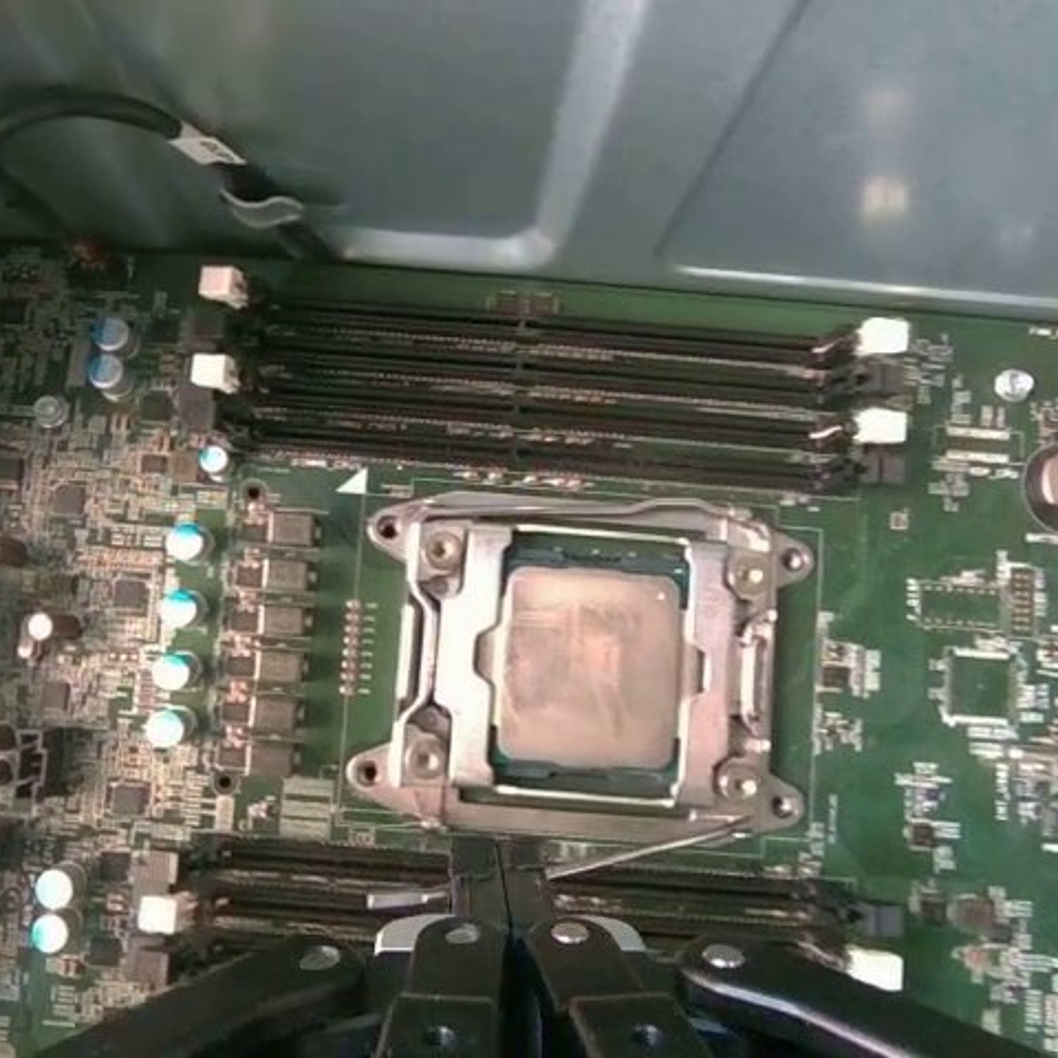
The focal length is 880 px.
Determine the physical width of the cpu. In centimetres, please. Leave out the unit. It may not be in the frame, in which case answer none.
4.0
